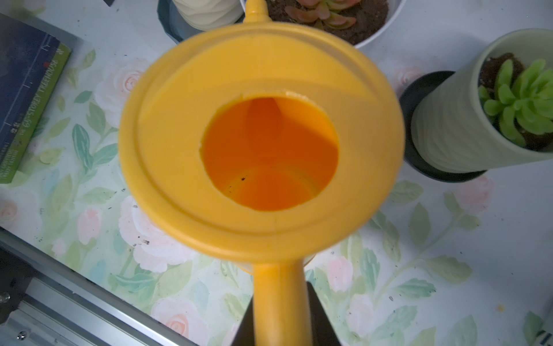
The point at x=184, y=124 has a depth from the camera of 6 centimeters.
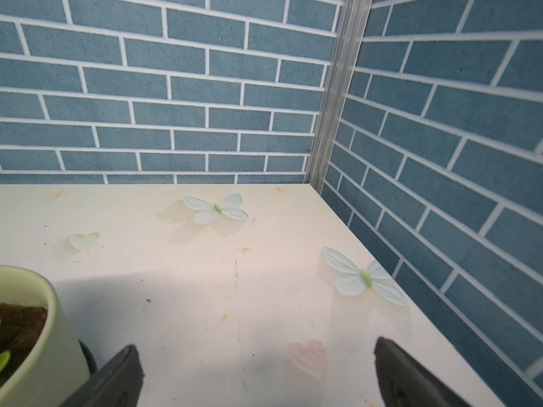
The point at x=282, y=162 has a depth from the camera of 53 centimeters.
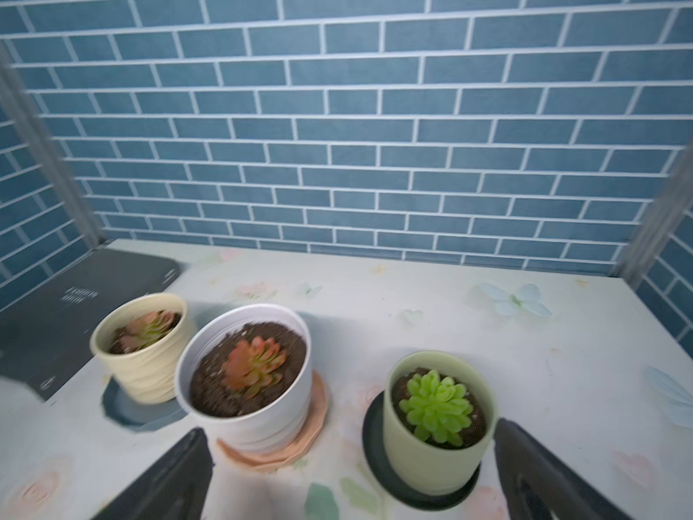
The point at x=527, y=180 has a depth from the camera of 52 centimeters.
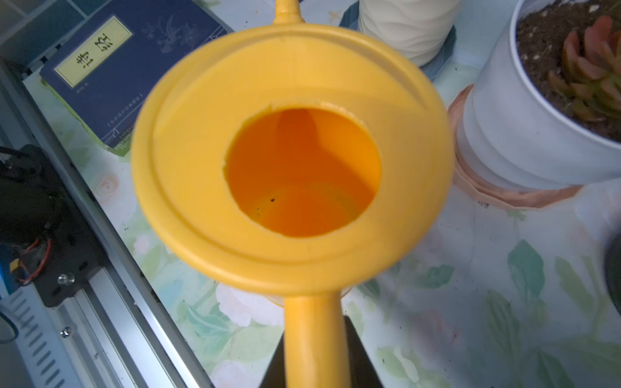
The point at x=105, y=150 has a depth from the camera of 28 centimeters.
